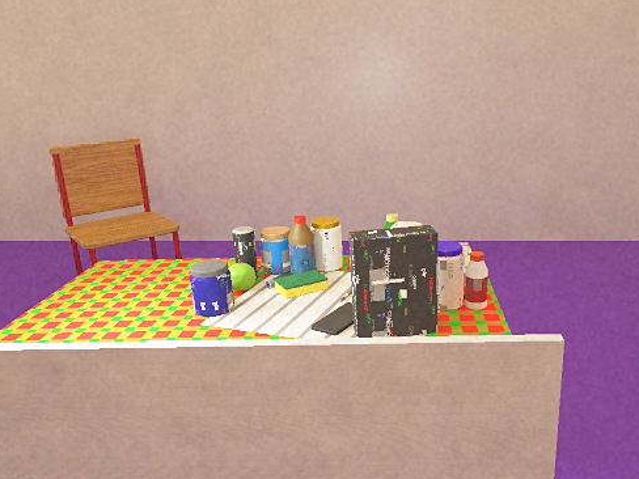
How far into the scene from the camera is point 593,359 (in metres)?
2.28

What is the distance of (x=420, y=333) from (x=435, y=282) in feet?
0.36

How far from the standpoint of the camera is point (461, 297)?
123.9cm

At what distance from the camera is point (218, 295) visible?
1.29 metres

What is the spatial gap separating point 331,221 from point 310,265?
4.89 inches

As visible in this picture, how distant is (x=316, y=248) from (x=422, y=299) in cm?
44.7

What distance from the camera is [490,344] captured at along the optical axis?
802mm

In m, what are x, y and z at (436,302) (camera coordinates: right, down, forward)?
(0.233, 0.127, 1.128)

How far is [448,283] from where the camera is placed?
1214 millimetres

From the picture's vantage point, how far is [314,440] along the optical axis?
2.904 feet

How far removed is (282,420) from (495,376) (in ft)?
1.07

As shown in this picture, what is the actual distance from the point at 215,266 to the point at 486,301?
60.2 cm

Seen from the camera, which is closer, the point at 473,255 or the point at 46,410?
the point at 46,410

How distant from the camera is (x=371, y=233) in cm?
110.9

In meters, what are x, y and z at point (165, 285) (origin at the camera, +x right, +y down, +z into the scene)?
(-0.383, 0.118, 1.509)

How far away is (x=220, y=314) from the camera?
4.280 feet

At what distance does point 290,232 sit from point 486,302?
21.59 inches

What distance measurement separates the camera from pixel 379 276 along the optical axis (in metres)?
1.10

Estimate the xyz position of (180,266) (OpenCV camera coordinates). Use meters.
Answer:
(-0.380, 0.075, 1.646)
